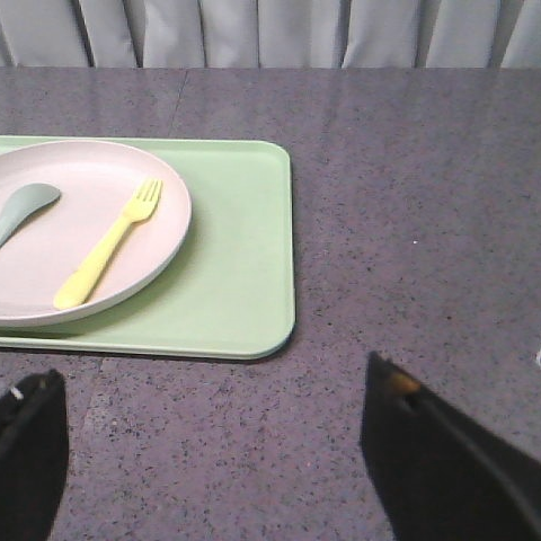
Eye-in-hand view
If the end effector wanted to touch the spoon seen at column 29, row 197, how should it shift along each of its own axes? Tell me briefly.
Move 154 mm left, 50 mm down and 371 mm forward.

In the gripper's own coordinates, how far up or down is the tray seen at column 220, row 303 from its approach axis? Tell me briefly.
Move 103 mm down.

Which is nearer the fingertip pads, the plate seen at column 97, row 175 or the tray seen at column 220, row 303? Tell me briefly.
Should be the tray.

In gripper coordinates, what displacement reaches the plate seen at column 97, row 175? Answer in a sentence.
It's 103 mm left, 40 mm down and 417 mm forward in the gripper's frame.

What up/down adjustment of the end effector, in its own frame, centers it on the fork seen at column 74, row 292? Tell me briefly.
Shift 97 mm down.

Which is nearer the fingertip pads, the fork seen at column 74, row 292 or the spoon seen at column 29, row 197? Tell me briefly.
Should be the fork.

